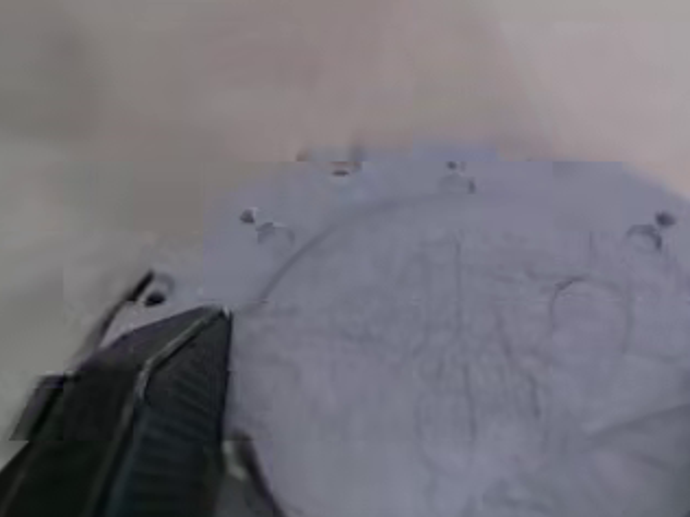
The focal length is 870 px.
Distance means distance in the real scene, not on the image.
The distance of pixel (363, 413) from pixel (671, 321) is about 3.8 centimetres.
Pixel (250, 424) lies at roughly 9.5 centimetres from the camera.
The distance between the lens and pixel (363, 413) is 9.5 centimetres.
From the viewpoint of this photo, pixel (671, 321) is 9.8 centimetres away.
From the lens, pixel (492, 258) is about 10.4 centimetres away.
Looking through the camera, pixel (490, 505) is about 8.8 centimetres away.
